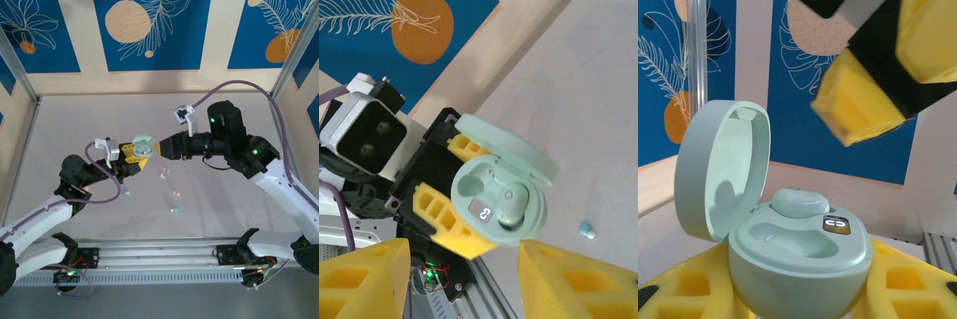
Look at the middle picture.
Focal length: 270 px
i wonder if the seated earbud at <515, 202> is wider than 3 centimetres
no

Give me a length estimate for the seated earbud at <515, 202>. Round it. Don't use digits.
two centimetres

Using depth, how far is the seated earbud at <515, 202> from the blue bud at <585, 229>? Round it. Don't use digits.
thirty-three centimetres

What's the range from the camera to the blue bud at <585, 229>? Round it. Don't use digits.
forty-one centimetres

